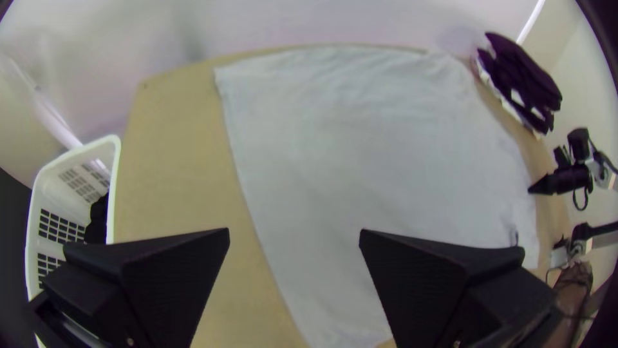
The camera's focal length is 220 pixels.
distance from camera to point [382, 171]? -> Approx. 31.1cm
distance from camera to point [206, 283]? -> Approx. 8.1cm
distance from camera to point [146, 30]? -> Approx. 34.2cm
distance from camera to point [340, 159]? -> Approx. 31.8cm
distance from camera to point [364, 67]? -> Approx. 40.9cm
